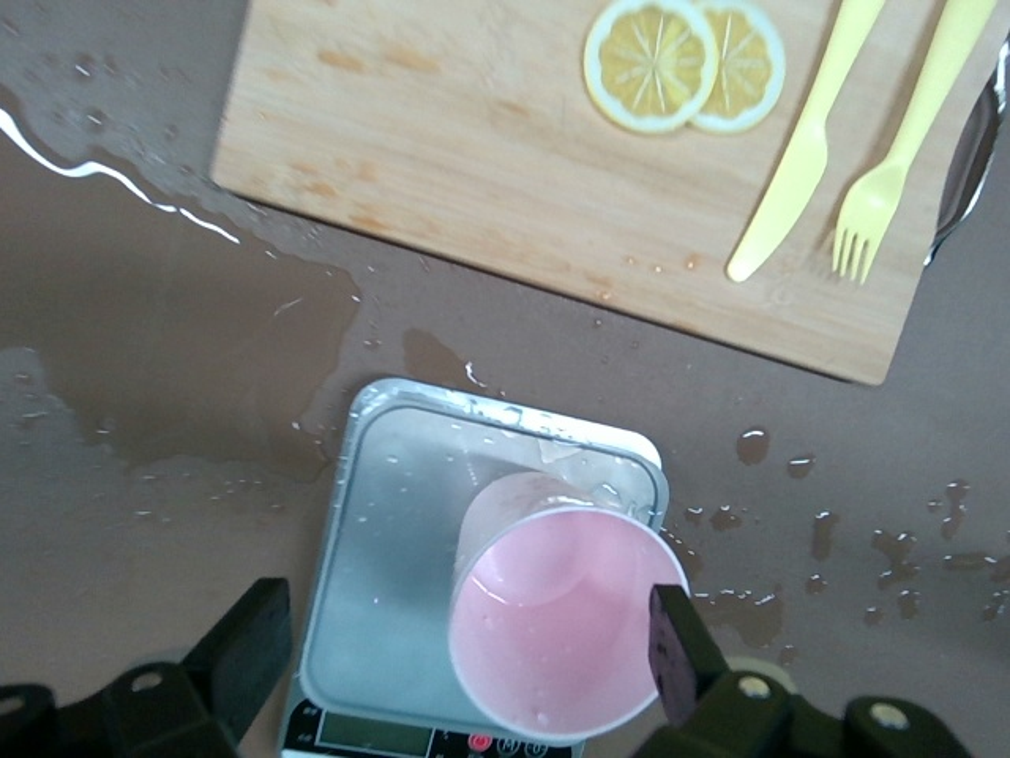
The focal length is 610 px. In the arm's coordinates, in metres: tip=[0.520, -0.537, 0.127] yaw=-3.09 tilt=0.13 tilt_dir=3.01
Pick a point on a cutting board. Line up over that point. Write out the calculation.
Cutting board: at (474, 174)
Where the gripper would land: (462, 554)
Error right in the image ≈ 0.013 m
Error up in the image ≈ 0.143 m
Image right, in the arm's axes = (cos(yaw), sin(yaw)) = (cos(-3.09), sin(-3.09)) = (-0.999, -0.052)
Image up, in the arm's axes = (-sin(yaw), cos(yaw)) = (0.052, -0.999)
Move = error right × image right + error up × image up = 0.013 × (-0.999, -0.052) + 0.143 × (0.052, -0.999) = (-0.006, -0.144) m
New position = tip + move = (0.520, -0.537) + (-0.006, -0.144) = (0.514, -0.681) m
Length of the move = √((-0.006)² + (-0.144)²) = 0.144 m
Lined up before the move (within 0.02 m)? 0.144 ≥ 0.02, so no
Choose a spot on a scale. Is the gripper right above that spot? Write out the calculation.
Scale: at (395, 536)
Where the gripper would land: (462, 554)
Error right in the image ≈ -0.027 m
Error up in the image ≈ -0.012 m (measured in the arm's xy plane; from this camera angle, the point appears above the landing spot)
Image right, in the arm's axes = (cos(yaw), sin(yaw)) = (cos(-3.09), sin(-3.09)) = (-0.999, -0.052)
Image up, in the arm's axes = (-sin(yaw), cos(yaw)) = (0.052, -0.999)
Move = error right × image right + error up × image up = -0.027 × (-0.999, -0.052) + (-0.012) × (0.052, -0.999) = (0.026, 0.013) m
New position = tip + move = (0.520, -0.537) + (0.026, 0.013) = (0.546, -0.524) m
Length of the move = √(0.026² + 0.013²) = 0.029 m
Lined up (within 0.02 m)? 0.029 ≥ 0.02, so no
